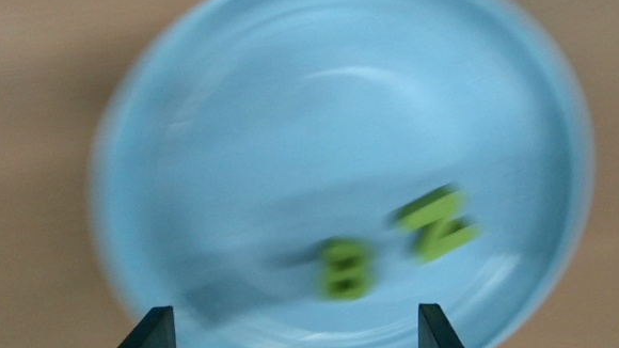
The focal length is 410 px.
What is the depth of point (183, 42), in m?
0.14
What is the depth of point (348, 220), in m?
0.19
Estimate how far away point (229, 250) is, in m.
0.19
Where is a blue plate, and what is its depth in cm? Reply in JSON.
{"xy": [334, 90], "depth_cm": 17.0}
